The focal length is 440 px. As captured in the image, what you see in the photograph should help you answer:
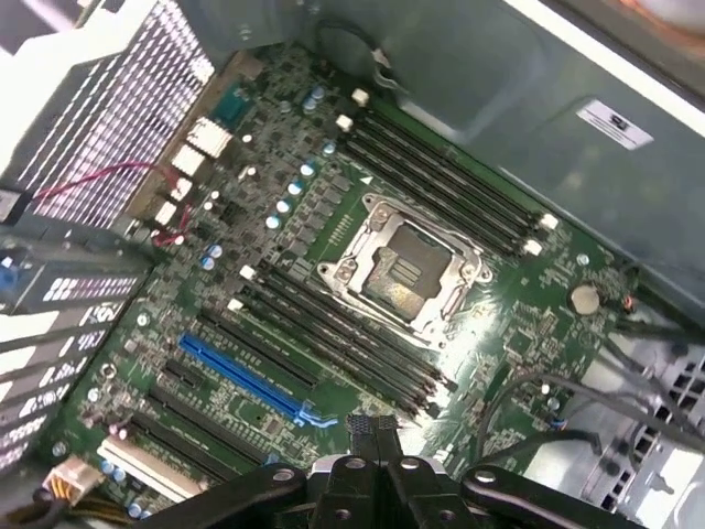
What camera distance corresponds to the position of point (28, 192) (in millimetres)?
160

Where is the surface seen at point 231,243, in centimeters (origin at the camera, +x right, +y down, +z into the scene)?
(-8.1, -1.8, 29.2)

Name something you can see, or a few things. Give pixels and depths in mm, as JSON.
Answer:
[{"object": "socket", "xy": [401, 266], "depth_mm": 294}]

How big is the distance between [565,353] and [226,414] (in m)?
0.24

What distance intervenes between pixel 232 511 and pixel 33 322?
0.560 ft

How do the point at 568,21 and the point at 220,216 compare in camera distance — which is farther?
the point at 220,216

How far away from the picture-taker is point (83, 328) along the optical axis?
249mm

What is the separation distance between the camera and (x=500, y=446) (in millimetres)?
294

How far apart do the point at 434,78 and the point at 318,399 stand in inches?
8.38

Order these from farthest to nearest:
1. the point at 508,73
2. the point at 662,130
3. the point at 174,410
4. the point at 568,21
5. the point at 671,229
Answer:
the point at 174,410 > the point at 671,229 > the point at 508,73 > the point at 662,130 > the point at 568,21

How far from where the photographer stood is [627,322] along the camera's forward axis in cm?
31.3

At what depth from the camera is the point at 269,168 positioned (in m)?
0.29

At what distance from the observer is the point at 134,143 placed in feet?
0.74

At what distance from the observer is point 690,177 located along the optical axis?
0.19 metres

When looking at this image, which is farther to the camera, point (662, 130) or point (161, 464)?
point (161, 464)

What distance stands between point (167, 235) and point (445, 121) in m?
0.20

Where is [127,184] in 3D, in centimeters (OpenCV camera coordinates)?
(-12.6, -4.8, 24.2)

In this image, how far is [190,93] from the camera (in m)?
0.25
